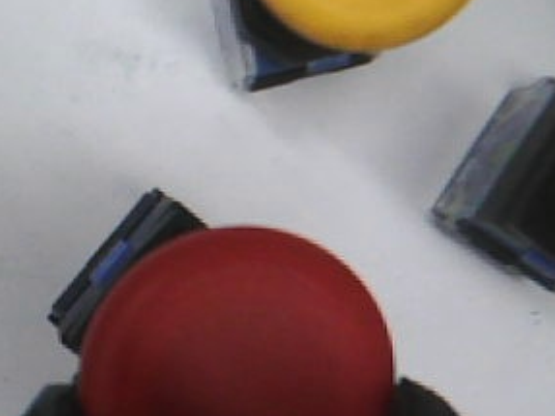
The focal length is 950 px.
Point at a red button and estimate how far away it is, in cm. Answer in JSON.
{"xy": [238, 364], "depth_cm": 11.7}
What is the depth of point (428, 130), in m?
0.213
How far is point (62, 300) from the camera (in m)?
0.200
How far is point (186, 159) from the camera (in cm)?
20.6
